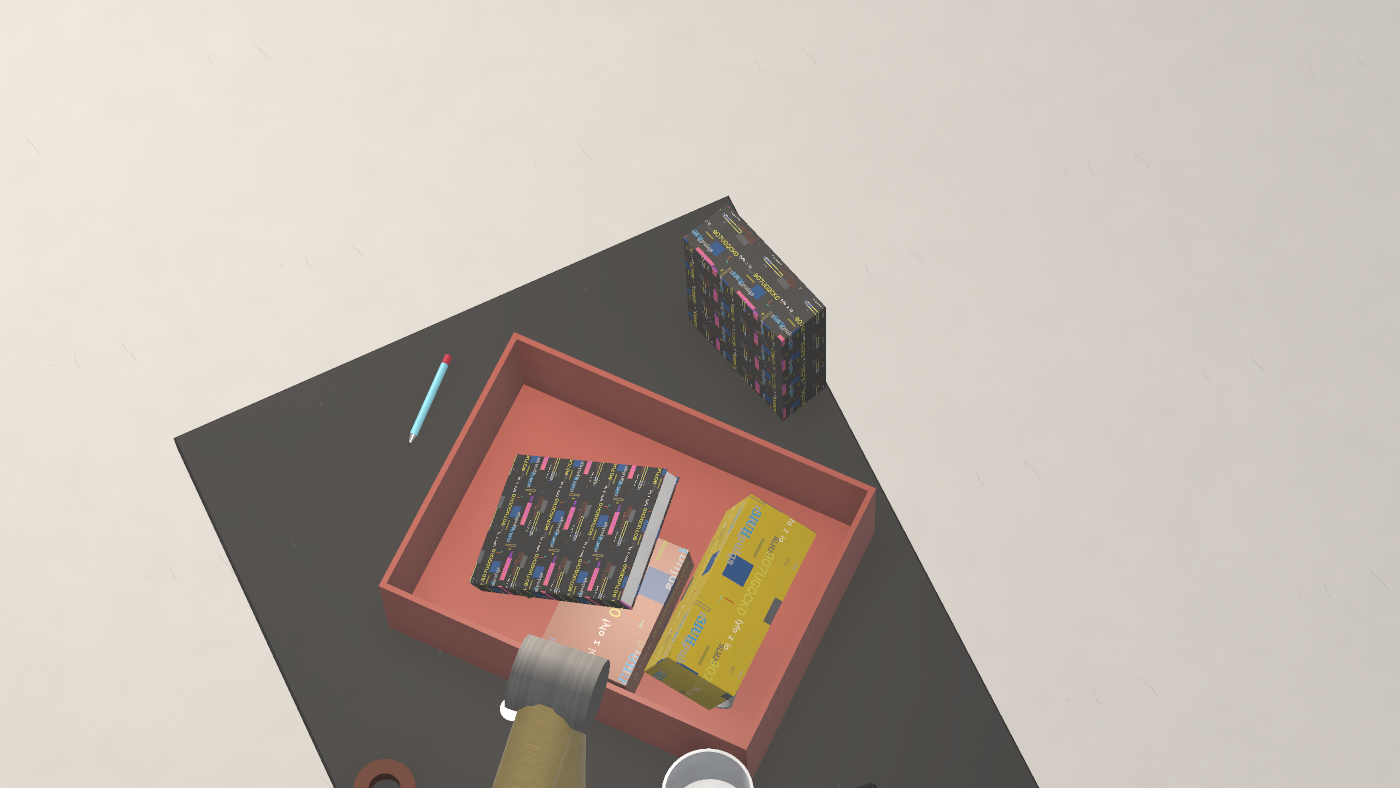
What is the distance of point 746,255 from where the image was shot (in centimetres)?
460.8

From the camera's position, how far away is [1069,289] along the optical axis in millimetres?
5827

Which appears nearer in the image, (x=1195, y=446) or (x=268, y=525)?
(x=268, y=525)

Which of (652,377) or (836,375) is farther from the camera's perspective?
(836,375)

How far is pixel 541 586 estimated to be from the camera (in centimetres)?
458.6

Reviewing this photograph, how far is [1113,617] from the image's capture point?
5.66m

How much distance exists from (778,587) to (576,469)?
24.3 cm

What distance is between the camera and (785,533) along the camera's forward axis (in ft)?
14.97

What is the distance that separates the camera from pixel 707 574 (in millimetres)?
4538

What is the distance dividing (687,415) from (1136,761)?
116.3cm

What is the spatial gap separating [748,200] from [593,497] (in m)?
1.34

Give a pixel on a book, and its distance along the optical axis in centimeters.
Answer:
[574, 531], 459.2 centimeters

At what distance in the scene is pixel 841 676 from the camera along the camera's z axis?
183.21 inches

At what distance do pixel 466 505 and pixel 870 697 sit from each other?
1.502 ft

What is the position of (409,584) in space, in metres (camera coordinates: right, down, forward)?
(-0.292, 0.191, 4.668)

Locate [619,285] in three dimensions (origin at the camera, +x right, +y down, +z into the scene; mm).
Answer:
(-83, -113, 4824)

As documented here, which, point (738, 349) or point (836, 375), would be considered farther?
point (836, 375)

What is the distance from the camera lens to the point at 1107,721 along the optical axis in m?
5.61
